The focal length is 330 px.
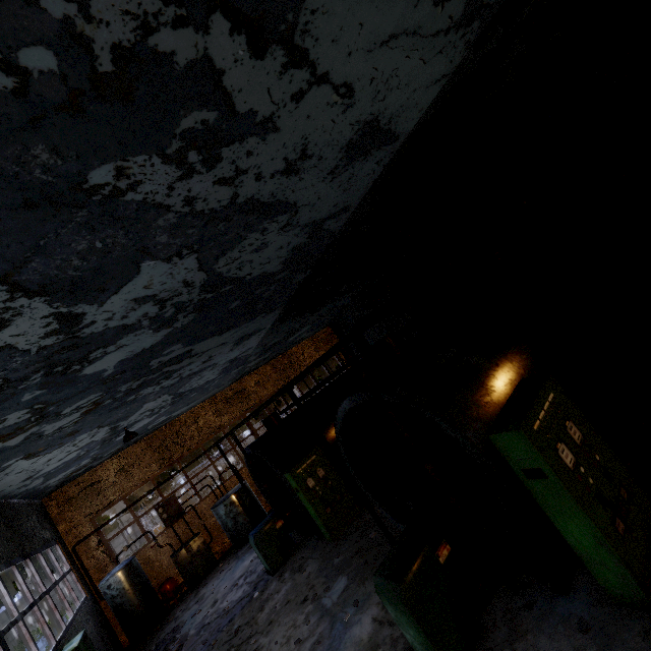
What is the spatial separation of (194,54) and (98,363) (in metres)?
5.59

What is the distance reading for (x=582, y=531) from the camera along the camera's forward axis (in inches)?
151

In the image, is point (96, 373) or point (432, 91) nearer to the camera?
point (432, 91)

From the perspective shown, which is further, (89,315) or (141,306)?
(141,306)

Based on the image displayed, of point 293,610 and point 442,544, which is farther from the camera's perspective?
point 293,610

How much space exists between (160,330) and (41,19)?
5283mm

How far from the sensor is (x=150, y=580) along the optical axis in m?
14.3

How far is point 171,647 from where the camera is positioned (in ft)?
34.4

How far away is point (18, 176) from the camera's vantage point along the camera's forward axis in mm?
2506

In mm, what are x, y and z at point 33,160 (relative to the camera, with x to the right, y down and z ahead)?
(-2220, -1255, 2471)

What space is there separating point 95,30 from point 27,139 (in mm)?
911

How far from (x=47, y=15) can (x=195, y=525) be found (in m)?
18.7

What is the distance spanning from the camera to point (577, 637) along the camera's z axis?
3902 millimetres

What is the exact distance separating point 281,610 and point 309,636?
6.19 feet

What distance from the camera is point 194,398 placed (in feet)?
51.5

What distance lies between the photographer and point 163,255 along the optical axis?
4492 mm

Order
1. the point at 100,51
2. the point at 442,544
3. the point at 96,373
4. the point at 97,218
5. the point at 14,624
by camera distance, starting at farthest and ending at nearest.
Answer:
the point at 14,624 > the point at 96,373 > the point at 442,544 > the point at 97,218 > the point at 100,51

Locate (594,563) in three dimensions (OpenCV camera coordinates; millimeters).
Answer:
(3217, 2840, 3893)

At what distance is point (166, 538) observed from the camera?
15148 mm

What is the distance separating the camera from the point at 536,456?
151 inches

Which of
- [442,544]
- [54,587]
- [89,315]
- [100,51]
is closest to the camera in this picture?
[100,51]

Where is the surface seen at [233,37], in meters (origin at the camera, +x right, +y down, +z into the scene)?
(-0.74, -2.30, 2.60)

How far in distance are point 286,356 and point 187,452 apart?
8.11 meters
